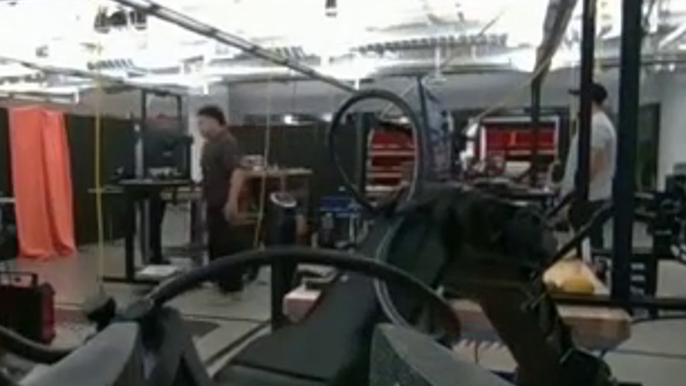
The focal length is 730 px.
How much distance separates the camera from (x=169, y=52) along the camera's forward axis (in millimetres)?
5656

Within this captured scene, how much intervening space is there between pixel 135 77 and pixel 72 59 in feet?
1.675

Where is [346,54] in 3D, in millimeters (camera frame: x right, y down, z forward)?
(-6, -1057, 5774)

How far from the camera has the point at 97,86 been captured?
548.8 cm

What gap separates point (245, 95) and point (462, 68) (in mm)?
1672

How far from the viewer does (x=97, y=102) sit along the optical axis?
543.5cm

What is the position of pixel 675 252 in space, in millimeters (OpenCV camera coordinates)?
(936, 177, 2303)

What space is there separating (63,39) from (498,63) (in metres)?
3.349

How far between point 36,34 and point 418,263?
5.637 metres

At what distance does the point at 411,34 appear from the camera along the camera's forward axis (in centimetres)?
578.4

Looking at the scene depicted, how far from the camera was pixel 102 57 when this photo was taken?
5.460 metres

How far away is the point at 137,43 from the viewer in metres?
5.581

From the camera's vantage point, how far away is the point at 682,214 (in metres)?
2.315

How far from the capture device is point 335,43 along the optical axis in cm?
576.8

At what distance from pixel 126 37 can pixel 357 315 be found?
5.598m

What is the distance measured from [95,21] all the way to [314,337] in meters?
5.602

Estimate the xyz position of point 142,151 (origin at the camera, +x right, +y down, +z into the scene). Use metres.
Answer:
(-1.586, -0.333, 5.585)

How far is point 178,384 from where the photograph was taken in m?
0.249
